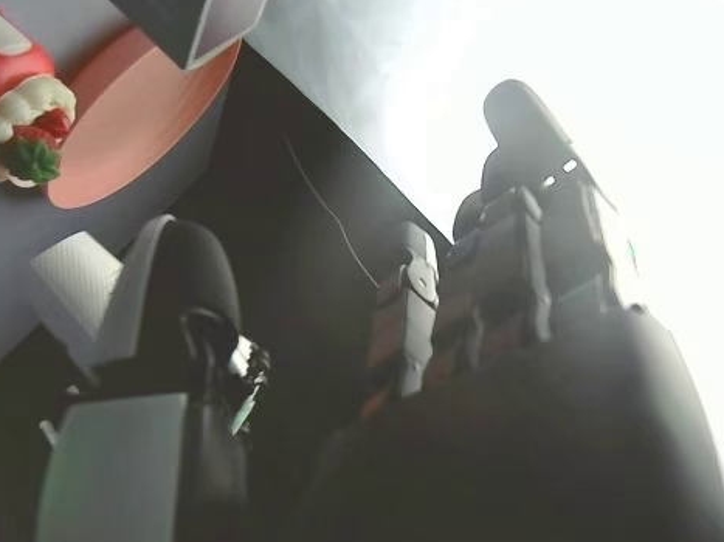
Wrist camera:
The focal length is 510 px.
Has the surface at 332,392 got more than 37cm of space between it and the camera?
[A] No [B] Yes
B
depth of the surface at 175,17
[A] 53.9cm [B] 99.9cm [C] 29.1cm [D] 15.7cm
D
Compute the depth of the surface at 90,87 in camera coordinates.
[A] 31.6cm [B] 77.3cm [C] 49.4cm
A
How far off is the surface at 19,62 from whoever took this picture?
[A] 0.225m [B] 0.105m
A
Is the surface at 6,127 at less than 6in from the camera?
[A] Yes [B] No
B
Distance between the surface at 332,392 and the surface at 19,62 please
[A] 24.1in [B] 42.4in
A
